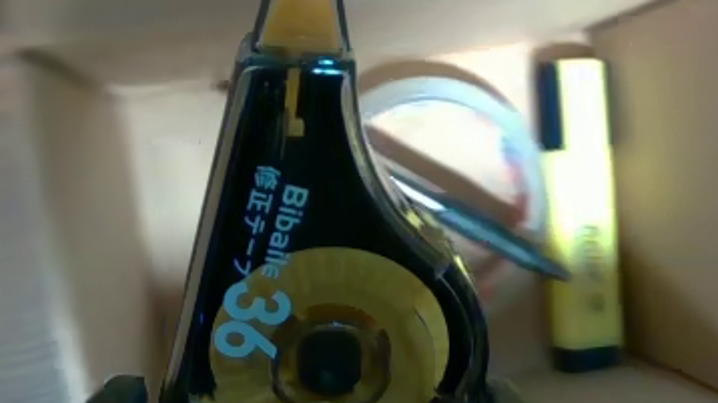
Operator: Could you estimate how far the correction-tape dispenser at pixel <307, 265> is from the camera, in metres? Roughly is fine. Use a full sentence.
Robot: From the lens, the correction-tape dispenser at pixel <307, 265> is about 0.07 m away.
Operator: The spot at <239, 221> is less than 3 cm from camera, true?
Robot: No.
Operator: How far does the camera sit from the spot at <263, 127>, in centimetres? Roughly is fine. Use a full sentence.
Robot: The camera sees the spot at <263, 127> at a depth of 7 cm.
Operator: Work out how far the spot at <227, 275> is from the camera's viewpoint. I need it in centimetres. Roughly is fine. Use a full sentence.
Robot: Seen from the camera, the spot at <227, 275> lies at a depth of 7 cm.
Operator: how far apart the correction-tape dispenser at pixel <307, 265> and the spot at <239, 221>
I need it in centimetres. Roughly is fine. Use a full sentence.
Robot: The direct distance between the correction-tape dispenser at pixel <307, 265> and the spot at <239, 221> works out to 1 cm.
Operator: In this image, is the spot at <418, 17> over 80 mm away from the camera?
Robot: Yes.
